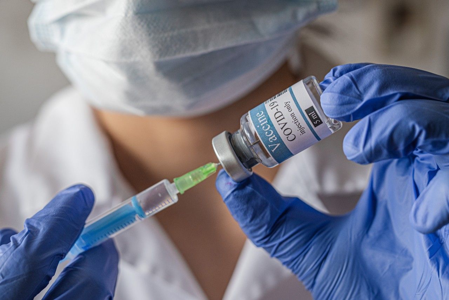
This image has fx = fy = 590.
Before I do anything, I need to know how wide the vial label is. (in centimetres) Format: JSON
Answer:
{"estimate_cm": 2.6}
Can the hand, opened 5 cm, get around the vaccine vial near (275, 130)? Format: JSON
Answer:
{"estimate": true}
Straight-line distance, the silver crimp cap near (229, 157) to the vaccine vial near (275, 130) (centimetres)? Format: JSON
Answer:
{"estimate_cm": 2.2}
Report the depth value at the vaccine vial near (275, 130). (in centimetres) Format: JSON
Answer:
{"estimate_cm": 22.2}
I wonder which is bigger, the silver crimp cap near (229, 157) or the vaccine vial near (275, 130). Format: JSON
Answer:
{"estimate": "vaccine vial"}
